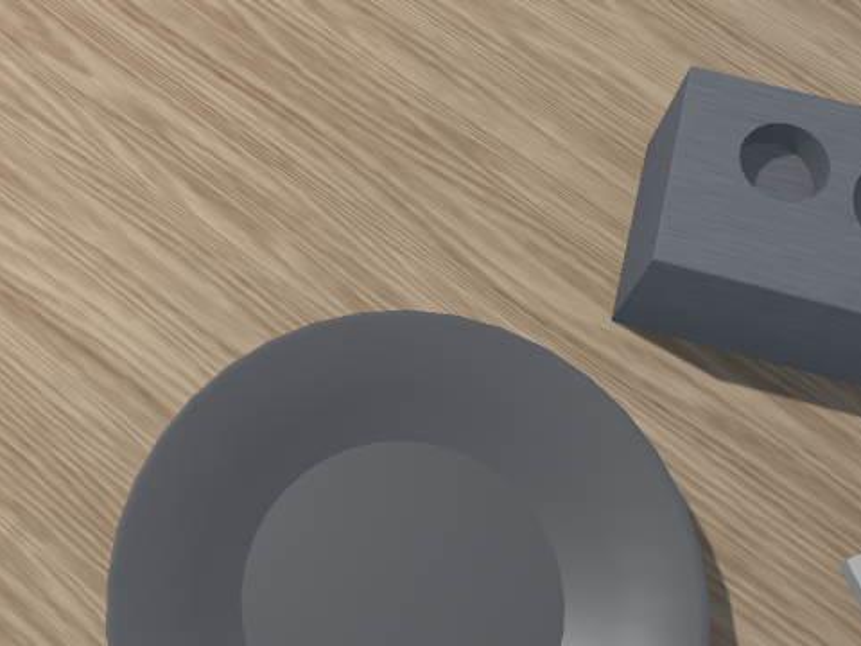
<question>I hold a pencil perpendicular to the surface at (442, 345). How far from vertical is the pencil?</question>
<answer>approx. 31 deg</answer>
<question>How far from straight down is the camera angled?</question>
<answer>approx. 22 deg</answer>
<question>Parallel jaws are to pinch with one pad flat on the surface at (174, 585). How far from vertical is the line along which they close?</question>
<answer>approx. 31 deg</answer>
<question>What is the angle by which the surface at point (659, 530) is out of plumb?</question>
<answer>approx. 59 deg</answer>
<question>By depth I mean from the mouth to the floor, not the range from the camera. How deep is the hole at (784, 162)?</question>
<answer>approx. 13 millimetres</answer>
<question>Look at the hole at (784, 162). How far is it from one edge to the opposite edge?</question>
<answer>approx. 28 millimetres</answer>
